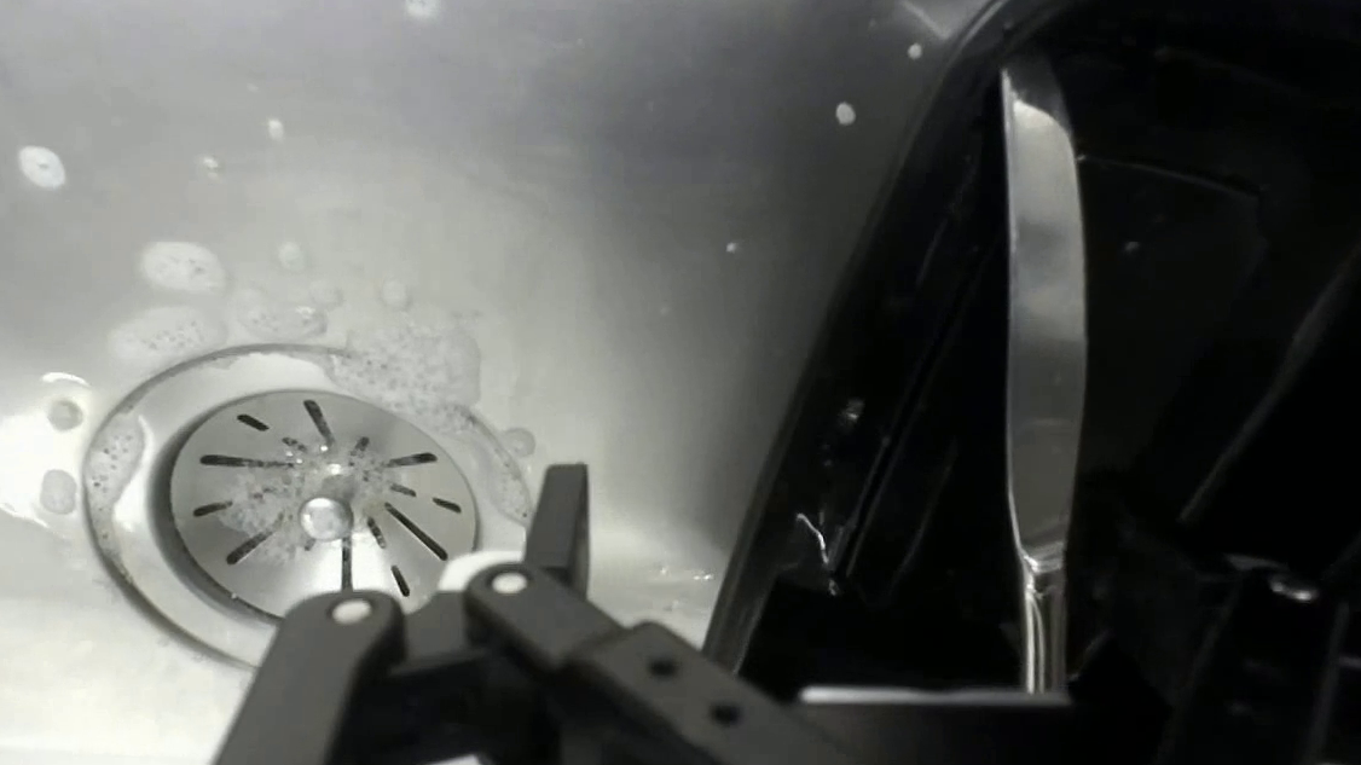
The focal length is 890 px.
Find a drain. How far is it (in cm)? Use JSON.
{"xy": [319, 491], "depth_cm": 23.1}
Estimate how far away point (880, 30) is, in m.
0.178
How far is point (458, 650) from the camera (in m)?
0.112
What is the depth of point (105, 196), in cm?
18.8
